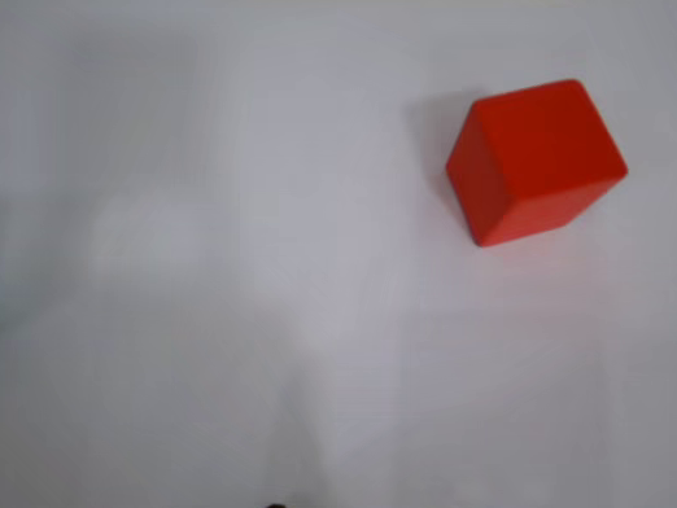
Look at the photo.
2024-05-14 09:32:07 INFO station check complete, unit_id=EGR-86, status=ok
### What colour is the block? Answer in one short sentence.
The block is red.

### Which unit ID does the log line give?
EGR-86

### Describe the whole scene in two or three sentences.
A single red cube with slightly rounded edges sits on a plain pale grey surface, towards the upper right of the view. Soft shadows and patches of light fall across the surface, and a tiny dark shape just shows at the bottom edge.

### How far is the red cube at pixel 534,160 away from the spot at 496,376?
I'd say 6.4cm.

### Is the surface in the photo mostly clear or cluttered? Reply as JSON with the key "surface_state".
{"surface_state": "mostly clear"}

